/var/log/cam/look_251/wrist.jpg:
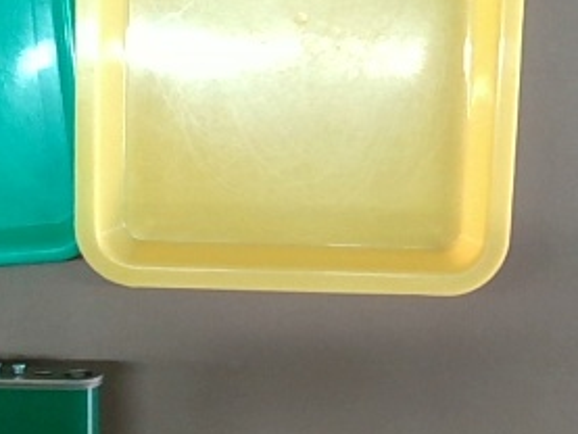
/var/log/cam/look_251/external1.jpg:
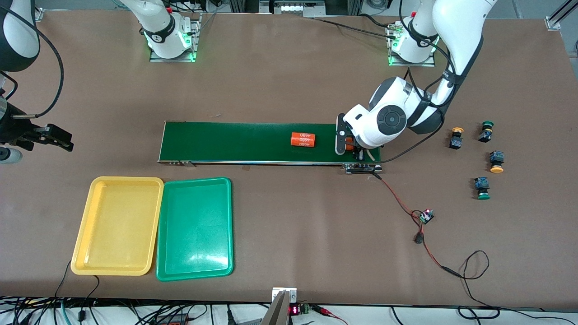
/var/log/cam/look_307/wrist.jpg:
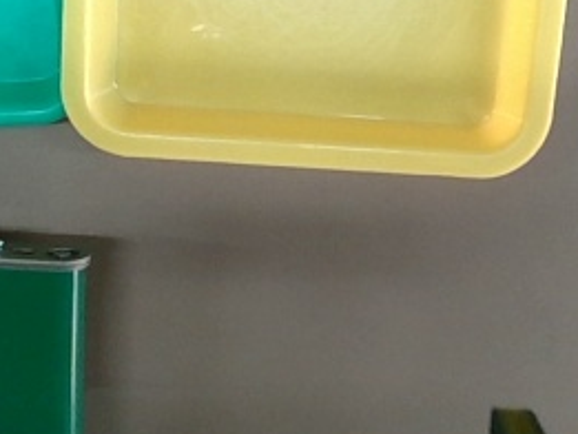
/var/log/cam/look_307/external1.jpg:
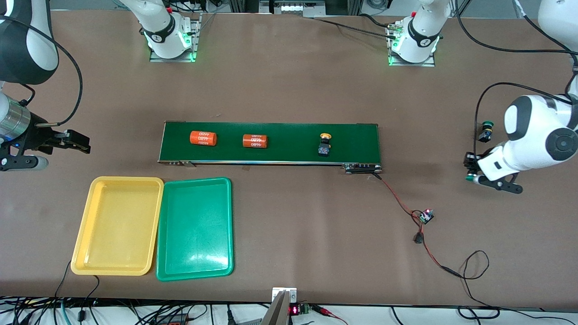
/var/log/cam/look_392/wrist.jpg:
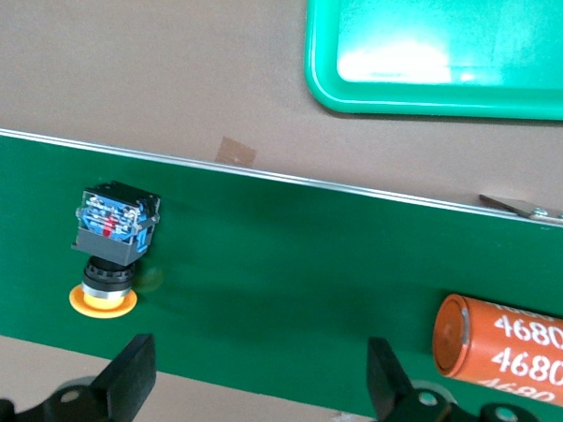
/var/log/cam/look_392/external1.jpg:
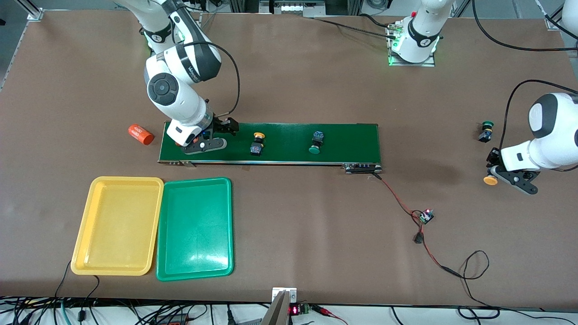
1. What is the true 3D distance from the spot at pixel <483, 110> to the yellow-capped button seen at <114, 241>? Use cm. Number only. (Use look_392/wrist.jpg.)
24.2
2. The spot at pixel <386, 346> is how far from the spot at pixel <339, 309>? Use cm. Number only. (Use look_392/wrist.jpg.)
9.1
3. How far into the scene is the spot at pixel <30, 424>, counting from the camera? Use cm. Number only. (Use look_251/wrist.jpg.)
46.5
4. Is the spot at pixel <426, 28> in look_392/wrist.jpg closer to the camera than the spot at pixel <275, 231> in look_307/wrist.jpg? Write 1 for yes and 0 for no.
1
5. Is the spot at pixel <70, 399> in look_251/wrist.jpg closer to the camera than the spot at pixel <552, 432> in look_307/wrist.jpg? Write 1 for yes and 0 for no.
1
